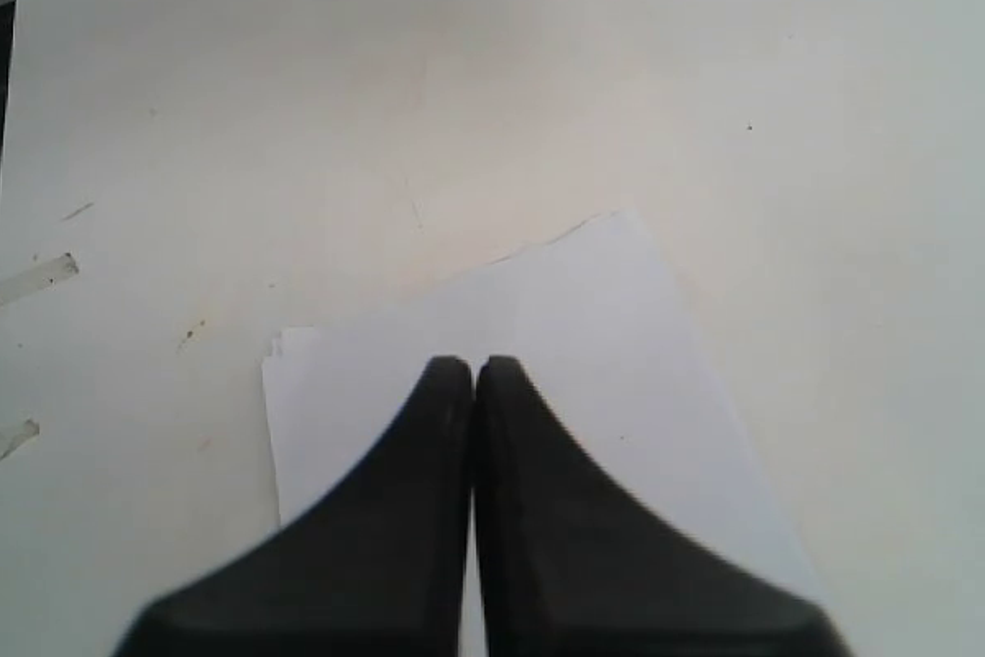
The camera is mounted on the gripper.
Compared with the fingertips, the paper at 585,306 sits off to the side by 7cm right.
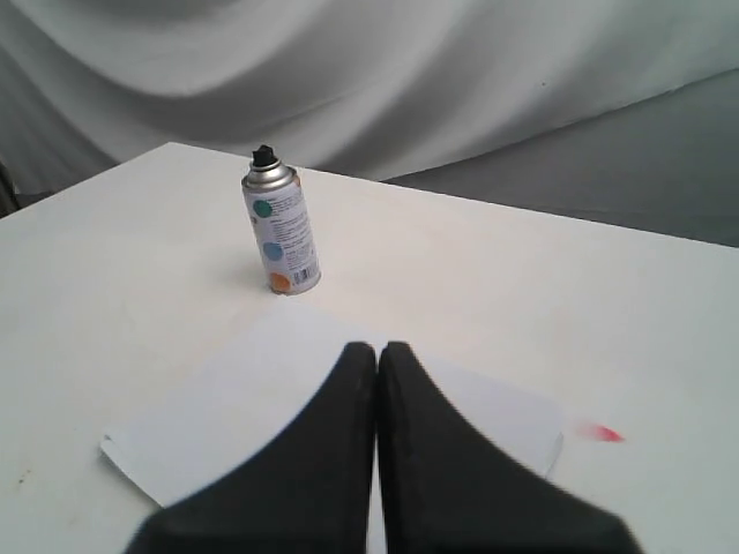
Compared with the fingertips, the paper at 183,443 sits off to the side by 15cm left.
